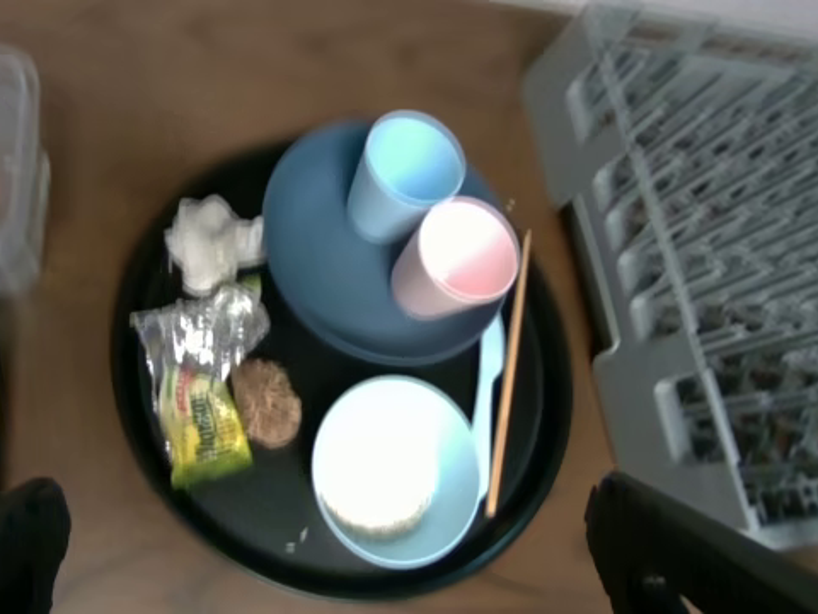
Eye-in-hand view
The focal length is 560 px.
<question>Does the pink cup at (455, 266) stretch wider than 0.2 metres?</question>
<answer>no</answer>
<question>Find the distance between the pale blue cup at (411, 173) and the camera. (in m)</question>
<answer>Close to 0.437 metres.</answer>
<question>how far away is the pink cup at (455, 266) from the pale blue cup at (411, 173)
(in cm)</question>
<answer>It's about 8.7 centimetres.</answer>
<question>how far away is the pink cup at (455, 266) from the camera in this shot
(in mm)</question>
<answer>405 millimetres from the camera.</answer>
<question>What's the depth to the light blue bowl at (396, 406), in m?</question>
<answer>Roughly 0.400 metres from the viewpoint.</answer>
